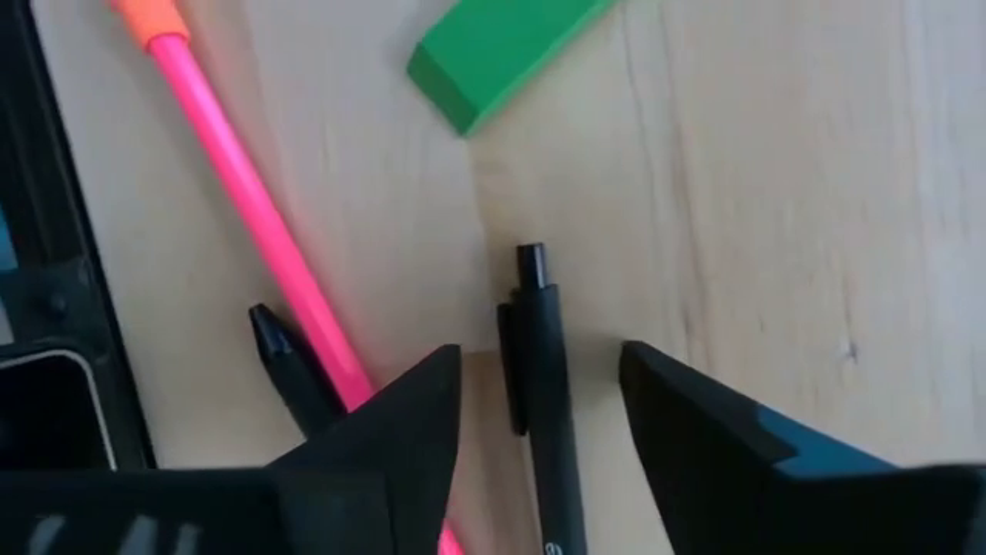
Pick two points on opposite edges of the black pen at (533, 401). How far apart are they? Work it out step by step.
Actual size: about 1.3 cm
Endpoints: (509, 405), (568, 397)
Size in the image = sqrt((568 - 509)^2 + (405 - 397)^2) = 60 px
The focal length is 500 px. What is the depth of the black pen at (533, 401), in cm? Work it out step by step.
Distance = focal length * actual size / size in the image = 500 * 1.3 / 60 = 10.8 cm
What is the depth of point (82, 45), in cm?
10.6
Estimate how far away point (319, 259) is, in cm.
10.7
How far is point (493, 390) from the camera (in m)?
0.107
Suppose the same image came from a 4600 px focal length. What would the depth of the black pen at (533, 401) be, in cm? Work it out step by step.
Distance = focal length * actual size / size in the image = 4600 * 1.3 / 60 = 99.7 cm
